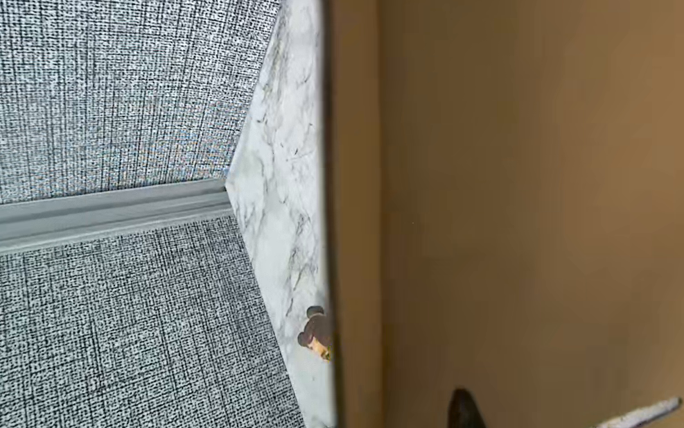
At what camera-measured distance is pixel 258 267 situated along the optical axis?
598 mm

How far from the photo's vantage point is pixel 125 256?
65.1 cm

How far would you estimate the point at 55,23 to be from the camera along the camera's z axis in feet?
1.455

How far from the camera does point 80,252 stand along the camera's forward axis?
636 mm

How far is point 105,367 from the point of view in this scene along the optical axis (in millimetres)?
583

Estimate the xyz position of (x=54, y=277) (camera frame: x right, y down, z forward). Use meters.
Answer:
(-0.330, 0.064, 0.613)

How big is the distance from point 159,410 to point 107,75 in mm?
344

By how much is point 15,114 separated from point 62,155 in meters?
0.074

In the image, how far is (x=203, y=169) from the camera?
689 mm

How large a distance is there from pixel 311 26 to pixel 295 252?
214 mm

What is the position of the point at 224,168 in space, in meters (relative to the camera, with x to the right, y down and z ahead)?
(-0.162, -0.064, 0.698)

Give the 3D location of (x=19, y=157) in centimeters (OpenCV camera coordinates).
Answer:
(-34.2, -6.2, 55.3)

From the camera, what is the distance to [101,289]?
0.622 meters

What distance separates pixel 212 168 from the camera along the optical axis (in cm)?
69.3

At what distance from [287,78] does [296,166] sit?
0.271 feet

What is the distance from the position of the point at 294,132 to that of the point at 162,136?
0.731 ft

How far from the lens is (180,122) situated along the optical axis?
1.973 feet

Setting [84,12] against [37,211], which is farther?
[37,211]
